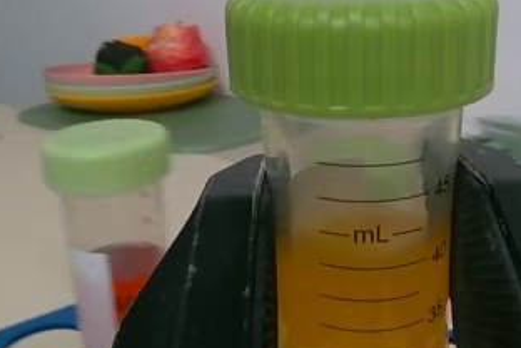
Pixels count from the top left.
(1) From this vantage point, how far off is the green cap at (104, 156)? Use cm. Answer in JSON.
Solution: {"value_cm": 17.1}
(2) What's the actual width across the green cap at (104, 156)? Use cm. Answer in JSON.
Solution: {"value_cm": 3.3}
